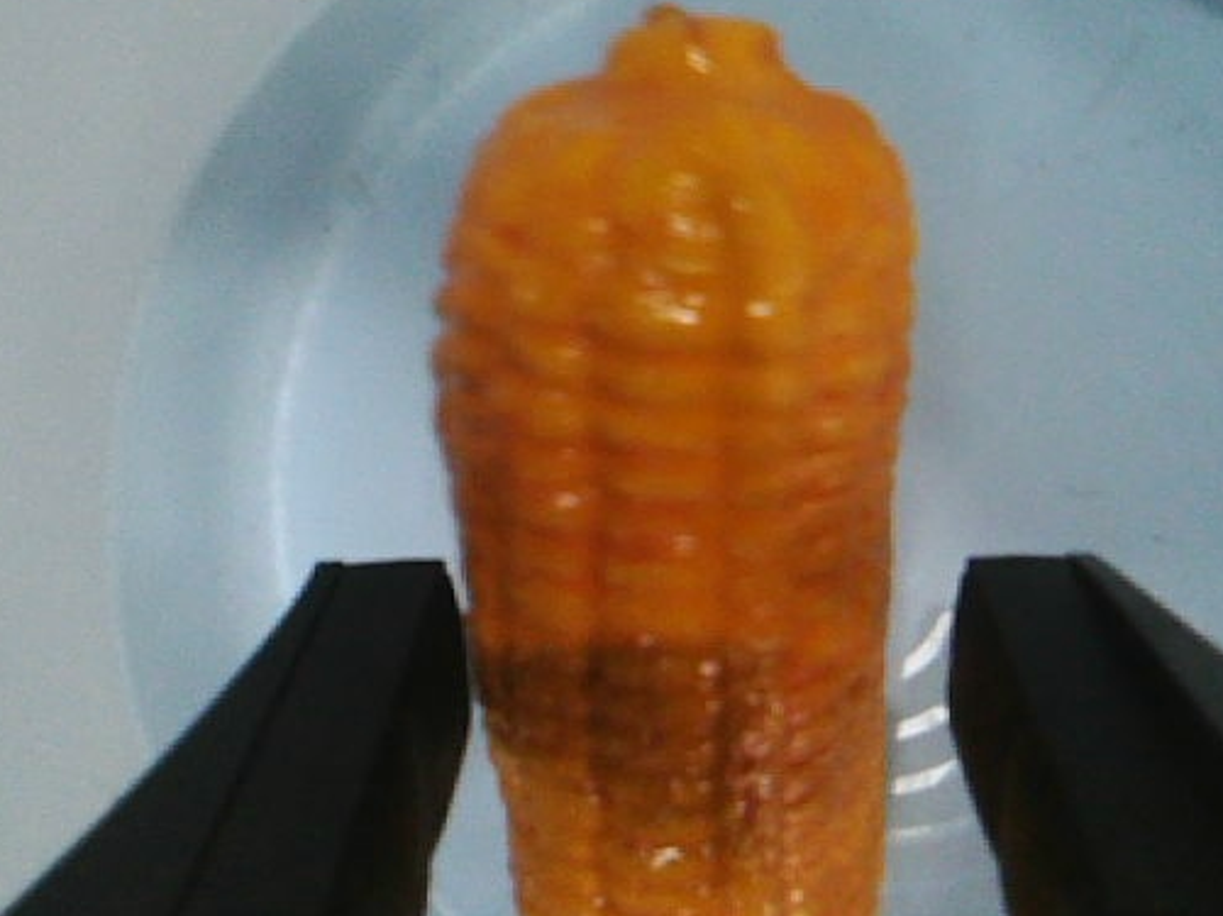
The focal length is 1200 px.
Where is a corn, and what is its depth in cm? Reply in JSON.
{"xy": [677, 299], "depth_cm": 10.2}
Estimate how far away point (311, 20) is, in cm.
15.2
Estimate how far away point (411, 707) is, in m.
0.10
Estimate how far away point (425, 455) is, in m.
0.16
